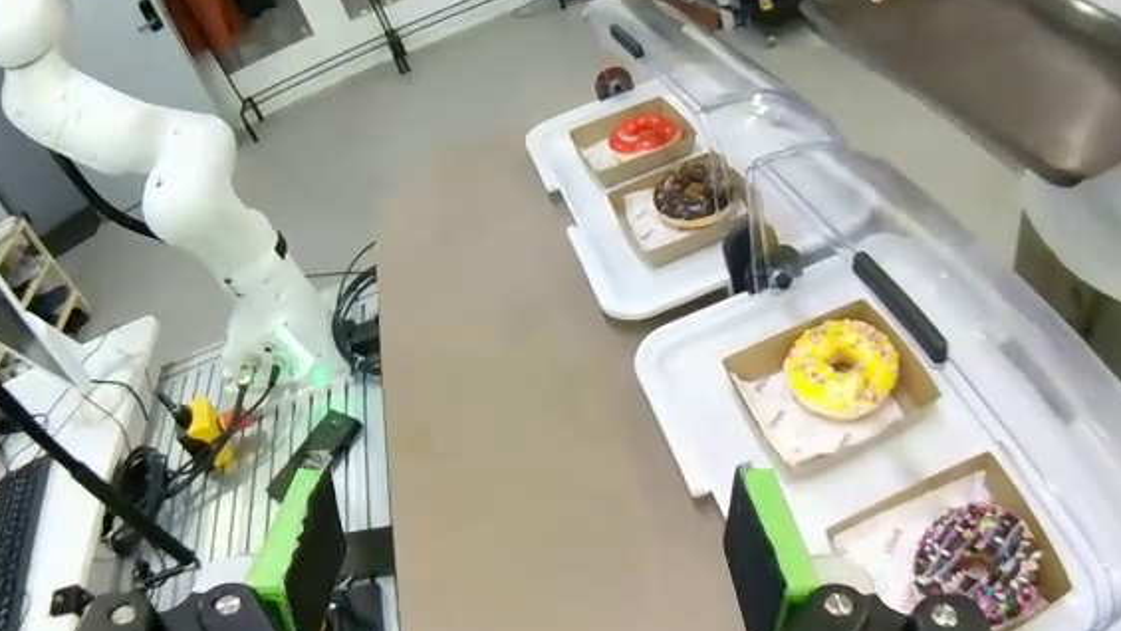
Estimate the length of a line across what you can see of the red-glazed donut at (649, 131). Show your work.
True span ≈ 9.1 cm
Edge pixels: (609, 142), (676, 125)
Span in the image = √((676 − 609)² + (142 − 125)²) = 69 px
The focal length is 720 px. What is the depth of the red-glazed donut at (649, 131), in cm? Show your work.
Depth = focal length × true span / span in the image = 720 × 9.1 / 69 = 95.0 cm
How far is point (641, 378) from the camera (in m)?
0.618
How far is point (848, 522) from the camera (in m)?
0.450
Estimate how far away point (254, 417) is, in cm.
101.8
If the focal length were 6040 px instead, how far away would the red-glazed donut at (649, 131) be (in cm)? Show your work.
Depth = focal length × true span / span in the image = 6040 × 9.1 / 69 = 796.6 cm
